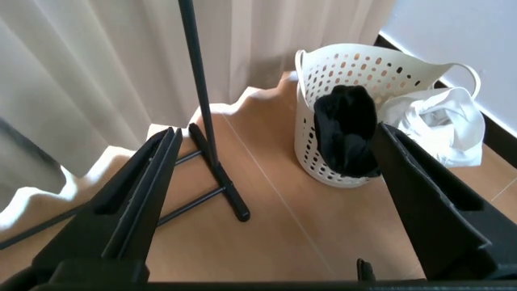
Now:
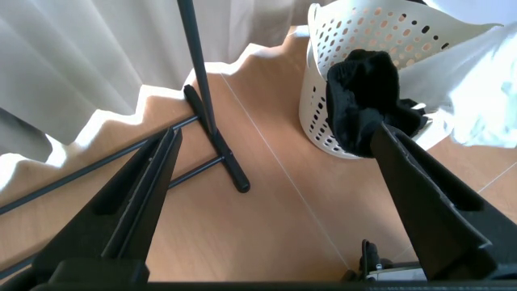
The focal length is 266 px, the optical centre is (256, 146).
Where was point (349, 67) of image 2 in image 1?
[332, 100]
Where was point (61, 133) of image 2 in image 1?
[76, 166]
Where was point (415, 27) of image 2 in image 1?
[390, 68]
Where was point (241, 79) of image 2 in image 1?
[241, 118]
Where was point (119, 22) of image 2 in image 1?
[136, 68]
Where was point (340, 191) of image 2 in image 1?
[337, 219]
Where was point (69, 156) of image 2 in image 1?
[80, 189]
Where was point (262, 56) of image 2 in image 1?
[259, 98]
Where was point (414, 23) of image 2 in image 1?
[389, 65]
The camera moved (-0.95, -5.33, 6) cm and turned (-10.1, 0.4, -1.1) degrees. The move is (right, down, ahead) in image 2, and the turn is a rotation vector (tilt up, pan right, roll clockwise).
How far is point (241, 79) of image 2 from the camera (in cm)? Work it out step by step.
Same point in image 1: (241, 118)
Lens distortion: small
Without the rotation = (241, 118) rotated by (10.1, -0.4, 1.1) degrees = (240, 69)
Shift in y = 69 - 79 = -10 px
Pixels from centre = 69 - 146 = -77 px
Depth = (focal length * move down - pixels from centre * move ahead) / shift = (266 * (-5.33) - (-77) * 6) / (-10) = (-1417.78 - (-462)) / (-10) = -955.78 / (-10) = 95.6 cm
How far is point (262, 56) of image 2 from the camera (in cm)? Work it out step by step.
Same point in image 1: (259, 98)
Lens distortion: small
Without the rotation = (259, 98) rotated by (10.1, -0.4, 1.1) degrees = (259, 48)
Shift in y = 48 - 56 = -8 px, too small to triangulate
Estimated depth: about 99.7 cm
